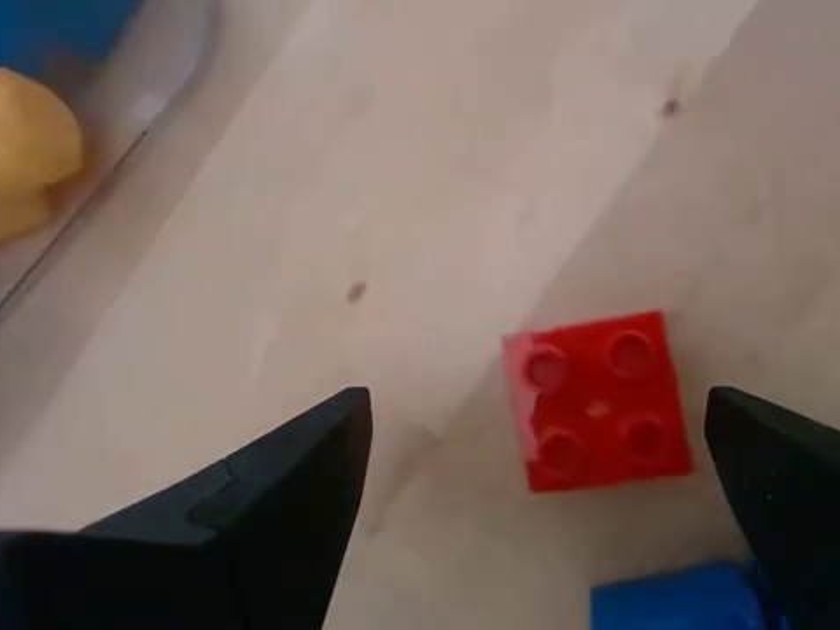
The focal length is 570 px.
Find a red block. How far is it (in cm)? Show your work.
Location: (592, 373)
Endpoints: (517, 417), (678, 391)
Apparent span = sqrt((678 - 517)^2 + (417 - 391)^2) = 163 px
Physical span: about 3.1 cm
Distance from the camera = focal length * physical span / apparent span = 570 * 3.1 / 163 = 10.8 cm
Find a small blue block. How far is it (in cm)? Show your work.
Location: (700, 597)
Endpoints: (592, 596), (755, 596)
Apparent span = 755 - 592 = 163 px
Physical span: about 3.3 cm
Distance from the camera = focal length * physical span / apparent span = 570 * 3.3 / 163 = 11.5 cm
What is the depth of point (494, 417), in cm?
13.4
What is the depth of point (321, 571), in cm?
8.6
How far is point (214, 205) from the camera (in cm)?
15.0
